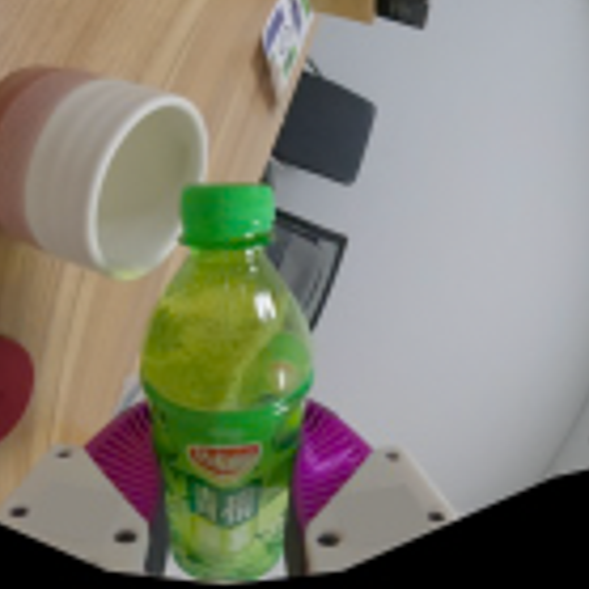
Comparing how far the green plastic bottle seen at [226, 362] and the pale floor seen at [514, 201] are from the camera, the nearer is the green plastic bottle.
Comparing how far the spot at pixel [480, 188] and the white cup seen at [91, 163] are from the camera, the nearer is the white cup seen at [91, 163].
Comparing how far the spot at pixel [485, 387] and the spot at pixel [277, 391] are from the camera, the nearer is the spot at pixel [277, 391].
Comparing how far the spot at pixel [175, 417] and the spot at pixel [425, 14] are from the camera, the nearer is the spot at pixel [175, 417].
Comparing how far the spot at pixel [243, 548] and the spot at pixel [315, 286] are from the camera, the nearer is the spot at pixel [243, 548].
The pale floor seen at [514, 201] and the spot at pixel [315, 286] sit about 103.7 cm from each other.
